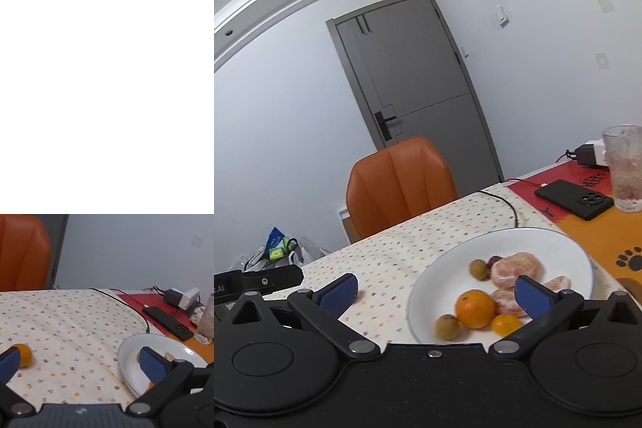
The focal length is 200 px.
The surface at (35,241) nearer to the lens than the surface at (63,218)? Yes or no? yes
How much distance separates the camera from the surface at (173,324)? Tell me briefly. Approximately 22.7 in.
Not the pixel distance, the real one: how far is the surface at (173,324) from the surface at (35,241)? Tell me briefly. About 27.9 in, straight-line.
